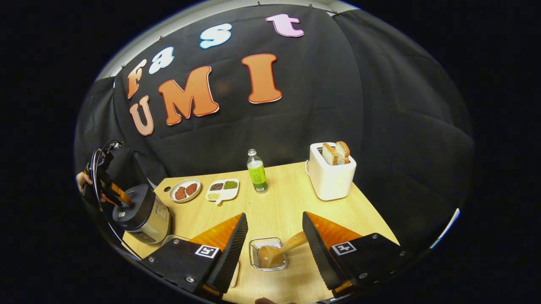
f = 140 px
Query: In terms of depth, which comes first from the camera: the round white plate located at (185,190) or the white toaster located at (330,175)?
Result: The white toaster.
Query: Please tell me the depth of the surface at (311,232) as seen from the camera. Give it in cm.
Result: 10cm.
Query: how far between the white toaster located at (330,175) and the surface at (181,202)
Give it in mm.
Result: 652mm.
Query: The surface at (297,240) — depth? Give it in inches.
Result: 6in.
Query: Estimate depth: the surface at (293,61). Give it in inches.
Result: 20in.
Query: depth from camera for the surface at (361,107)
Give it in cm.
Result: 60cm.
